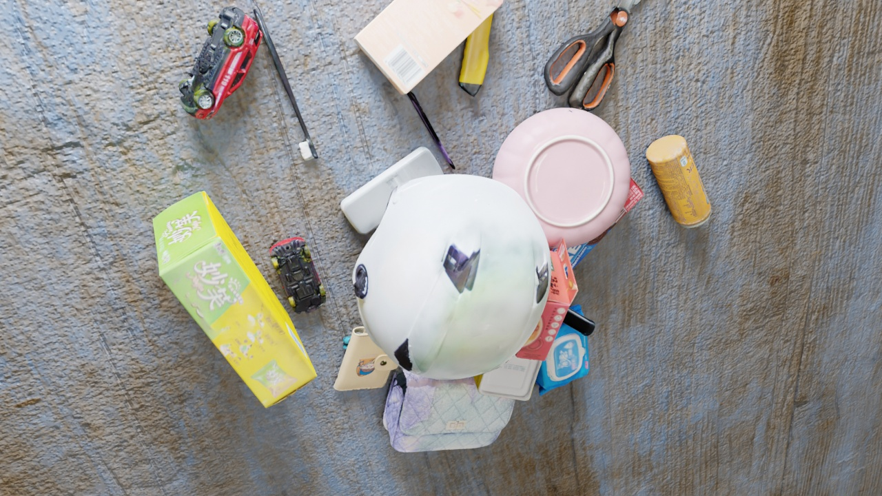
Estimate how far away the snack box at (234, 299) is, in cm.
71.8
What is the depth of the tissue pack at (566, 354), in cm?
101.8
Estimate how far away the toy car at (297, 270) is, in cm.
80.5
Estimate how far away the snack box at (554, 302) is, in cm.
83.8
